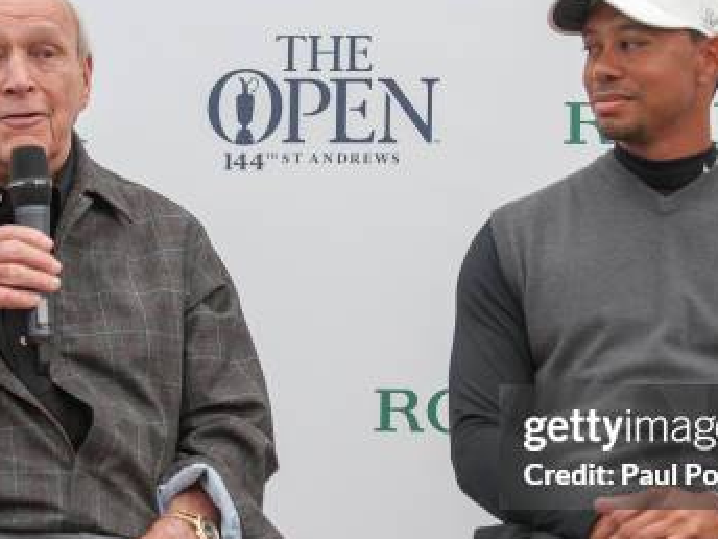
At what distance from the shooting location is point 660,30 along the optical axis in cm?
314

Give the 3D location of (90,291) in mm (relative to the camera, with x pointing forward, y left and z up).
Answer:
(2997, 465, -38)

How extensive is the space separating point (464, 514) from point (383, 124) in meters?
0.97

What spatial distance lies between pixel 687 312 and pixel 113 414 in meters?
1.00

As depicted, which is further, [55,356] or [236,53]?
[236,53]

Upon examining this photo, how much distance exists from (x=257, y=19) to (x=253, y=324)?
2.49 feet

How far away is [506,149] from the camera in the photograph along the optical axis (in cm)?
421

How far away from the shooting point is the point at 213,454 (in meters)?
2.99

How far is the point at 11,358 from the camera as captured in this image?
2899 mm

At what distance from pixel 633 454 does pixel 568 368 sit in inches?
7.4

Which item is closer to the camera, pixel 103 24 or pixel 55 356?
pixel 55 356

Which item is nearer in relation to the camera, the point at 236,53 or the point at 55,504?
the point at 55,504

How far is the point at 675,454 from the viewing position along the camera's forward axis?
2914mm

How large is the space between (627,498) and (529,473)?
7.4 inches

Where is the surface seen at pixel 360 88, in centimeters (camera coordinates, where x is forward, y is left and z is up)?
(427, 0, 45)

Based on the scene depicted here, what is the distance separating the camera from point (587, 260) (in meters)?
3.04

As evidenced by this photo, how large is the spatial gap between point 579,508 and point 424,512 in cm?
132

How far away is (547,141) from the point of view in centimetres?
422

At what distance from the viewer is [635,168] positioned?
10.4ft

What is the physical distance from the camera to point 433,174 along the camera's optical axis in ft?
13.9

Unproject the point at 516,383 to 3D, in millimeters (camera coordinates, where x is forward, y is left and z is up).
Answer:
(3020, -277, -200)
